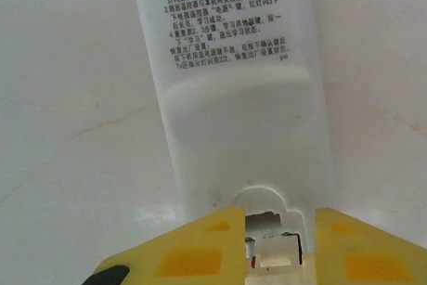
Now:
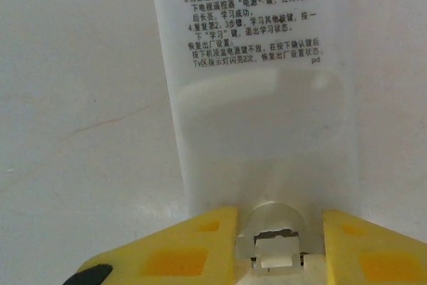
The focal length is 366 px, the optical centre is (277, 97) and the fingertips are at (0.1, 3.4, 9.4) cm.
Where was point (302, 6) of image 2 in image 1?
[268, 9]
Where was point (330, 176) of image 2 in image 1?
[306, 167]
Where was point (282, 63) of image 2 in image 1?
[254, 61]
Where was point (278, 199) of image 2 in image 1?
[260, 183]
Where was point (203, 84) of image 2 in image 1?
[186, 84]
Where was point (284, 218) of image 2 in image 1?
[266, 202]
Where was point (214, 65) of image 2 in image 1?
[194, 66]
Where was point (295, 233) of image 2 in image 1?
[277, 215]
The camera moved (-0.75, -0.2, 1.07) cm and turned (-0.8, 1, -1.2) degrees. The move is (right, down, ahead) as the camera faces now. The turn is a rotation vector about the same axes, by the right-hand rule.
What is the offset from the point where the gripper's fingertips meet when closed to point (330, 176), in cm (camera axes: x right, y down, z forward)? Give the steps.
Same point in image 1: (306, 167)
Lens distortion: small
With the camera's turn undone = (306, 167) rotated by (0.8, -1, 1.2) degrees = (298, 162)
Disparity in x = 298 - 330 = -32 px
Pixels from centre = 298 - 277 = 21 px
Depth = (focal length * move right - pixels from centre * move ahead) / disparity = (366 * (-0.75) - 21 * 1.07) / (-32) = (-274.5 - 22.47) / (-32) = -296.97 / (-32) = 9.3 cm
Right of the camera = (x - centre x) * depth / focal length = (330 - 277) * 9.3 / 366 = 1.3 cm
Down from the camera = (y - centre y) * depth / focal length = (176 - 97) * 9.3 / 366 = 2.0 cm
Offset = (right, down, depth) - fingertips = (1.3, 2.0, 9.3) - (0.1, 3.4, 9.4) = (1.2, -1.4, -0.1) cm
Would the fingertips close on that exact spot? maybe
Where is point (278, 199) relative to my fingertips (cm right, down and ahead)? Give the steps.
Same point in image 1: (260, 183)
Lens distortion: small
With the camera's turn undone = (260, 183) rotated by (0.8, -1, 1.2) degrees = (252, 177)
Disparity in x = 252 - 278 = -26 px
Pixels from centre = 252 - 277 = -25 px
Depth = (focal length * move right - pixels from centre * move ahead) / disparity = (366 * (-0.75) - (-25) * 1.07) / (-26) = (-274.5 - (-26.75)) / (-26) = -247.75 / (-26) = 9.5 cm
Right of the camera = (x - centre x) * depth / focal length = (278 - 277) * 9.5 / 366 = 0.0 cm
Down from the camera = (y - centre y) * depth / focal length = (199 - 97) * 9.5 / 366 = 2.6 cm
Offset = (right, down, depth) - fingertips = (0.0, 2.6, 9.5) - (0.1, 3.4, 9.4) = (-0.1, -0.8, 0.1) cm
Would the fingertips close on that exact spot? yes
